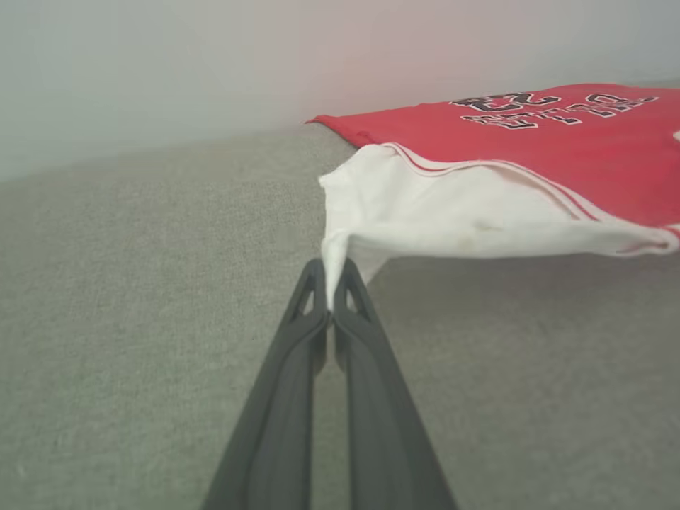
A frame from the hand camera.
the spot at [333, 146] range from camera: 29.5 cm.
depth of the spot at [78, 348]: 17.5 cm.
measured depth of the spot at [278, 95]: 44.7 cm.
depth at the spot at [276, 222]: 22.7 cm.
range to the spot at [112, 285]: 20.0 cm.
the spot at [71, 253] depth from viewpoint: 22.1 cm.
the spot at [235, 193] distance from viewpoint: 25.3 cm.
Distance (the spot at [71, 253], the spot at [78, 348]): 7.8 cm.
